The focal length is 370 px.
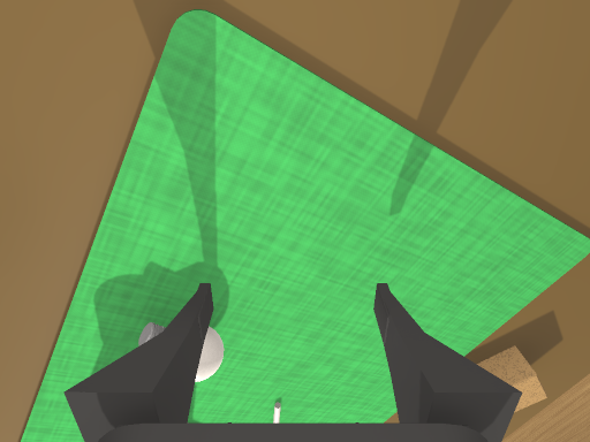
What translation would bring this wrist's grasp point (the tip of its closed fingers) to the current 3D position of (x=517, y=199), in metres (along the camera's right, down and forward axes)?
(0.109, -0.045, 0.009)

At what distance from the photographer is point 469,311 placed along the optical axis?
0.226 metres

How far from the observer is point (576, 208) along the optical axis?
193 mm

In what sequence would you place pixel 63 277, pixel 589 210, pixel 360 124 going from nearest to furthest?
1. pixel 360 124
2. pixel 63 277
3. pixel 589 210

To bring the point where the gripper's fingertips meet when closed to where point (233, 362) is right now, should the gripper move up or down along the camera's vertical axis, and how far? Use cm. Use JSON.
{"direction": "down", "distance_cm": 4.8}

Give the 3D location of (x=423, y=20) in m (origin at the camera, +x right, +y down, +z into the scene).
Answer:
(0.044, -0.069, 0.125)

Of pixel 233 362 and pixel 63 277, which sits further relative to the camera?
pixel 233 362

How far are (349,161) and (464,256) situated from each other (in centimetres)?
9.3

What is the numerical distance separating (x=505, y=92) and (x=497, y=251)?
8.9 centimetres

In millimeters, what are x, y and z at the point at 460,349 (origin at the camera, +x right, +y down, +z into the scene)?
(113, 88, 251)

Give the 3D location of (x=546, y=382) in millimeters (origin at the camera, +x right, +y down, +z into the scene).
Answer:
(215, 138, 313)

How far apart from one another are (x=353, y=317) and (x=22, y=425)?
0.691 feet

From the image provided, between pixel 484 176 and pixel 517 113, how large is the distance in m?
0.029

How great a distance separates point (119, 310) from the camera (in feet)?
0.579

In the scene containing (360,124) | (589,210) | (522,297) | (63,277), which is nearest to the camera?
(360,124)

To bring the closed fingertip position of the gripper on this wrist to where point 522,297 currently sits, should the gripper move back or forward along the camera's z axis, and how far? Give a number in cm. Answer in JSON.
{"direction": "forward", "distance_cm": 5.8}

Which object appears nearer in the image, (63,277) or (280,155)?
(280,155)

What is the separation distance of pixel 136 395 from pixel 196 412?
0.541 ft

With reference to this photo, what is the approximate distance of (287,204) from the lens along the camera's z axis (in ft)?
0.515

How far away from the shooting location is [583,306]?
0.823 ft

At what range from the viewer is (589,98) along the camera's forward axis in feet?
0.507

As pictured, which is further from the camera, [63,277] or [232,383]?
[232,383]

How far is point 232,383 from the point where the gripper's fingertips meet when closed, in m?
0.098

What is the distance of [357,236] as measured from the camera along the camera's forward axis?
175 mm

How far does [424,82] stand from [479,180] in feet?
0.186

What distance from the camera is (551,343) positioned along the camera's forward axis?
0.898 ft

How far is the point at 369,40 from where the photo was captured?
0.126 metres
